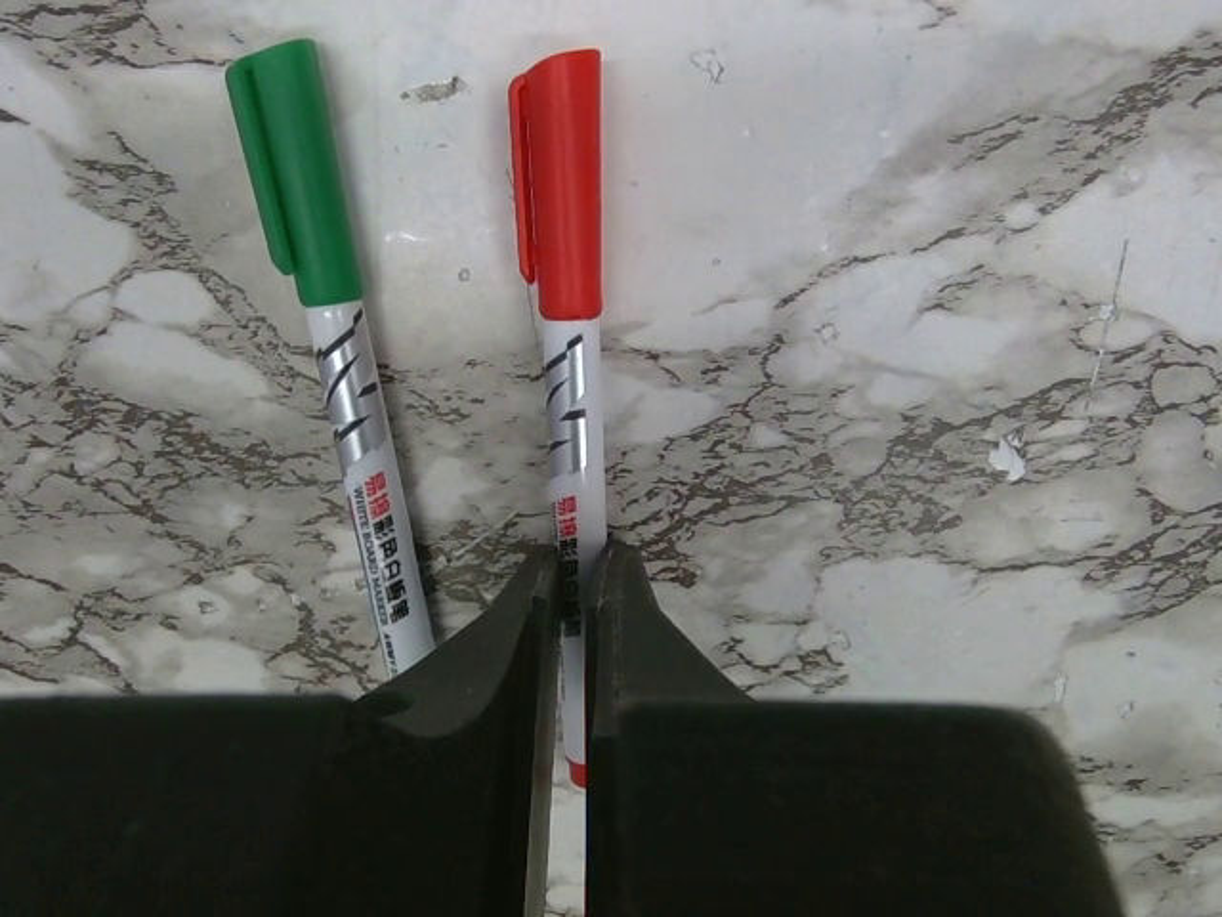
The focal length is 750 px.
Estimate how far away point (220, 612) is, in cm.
15.7
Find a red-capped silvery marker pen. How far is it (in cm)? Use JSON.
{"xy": [558, 94], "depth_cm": 11.5}
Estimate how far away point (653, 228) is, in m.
0.134
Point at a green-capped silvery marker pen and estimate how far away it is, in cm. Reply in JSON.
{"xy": [277, 94], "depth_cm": 11.7}
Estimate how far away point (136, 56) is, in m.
0.125
